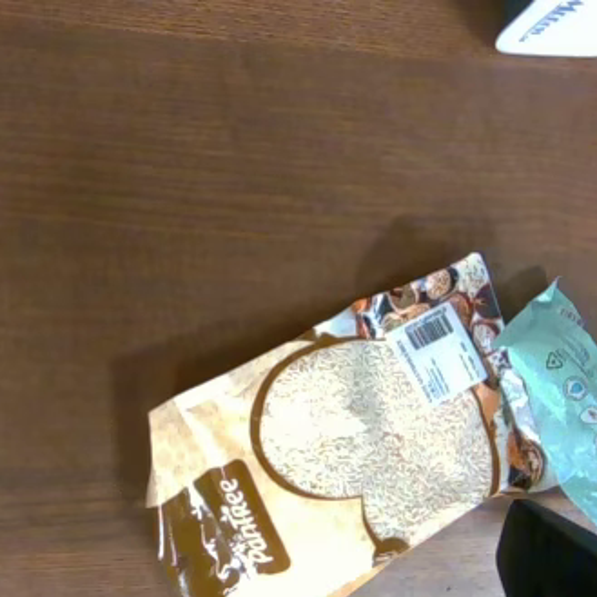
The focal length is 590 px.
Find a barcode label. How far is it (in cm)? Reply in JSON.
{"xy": [434, 345], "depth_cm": 33.2}
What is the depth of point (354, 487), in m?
0.325
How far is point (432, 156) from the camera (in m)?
0.343
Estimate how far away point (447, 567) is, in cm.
35.9
